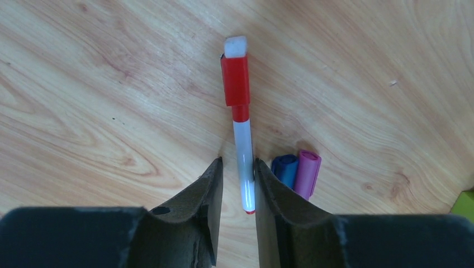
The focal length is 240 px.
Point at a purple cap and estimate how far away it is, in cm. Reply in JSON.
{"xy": [310, 159], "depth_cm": 13.7}
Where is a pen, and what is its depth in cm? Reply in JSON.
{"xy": [234, 66], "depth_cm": 11.1}
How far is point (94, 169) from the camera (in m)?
0.158
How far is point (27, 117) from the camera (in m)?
0.140
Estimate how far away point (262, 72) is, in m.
0.123
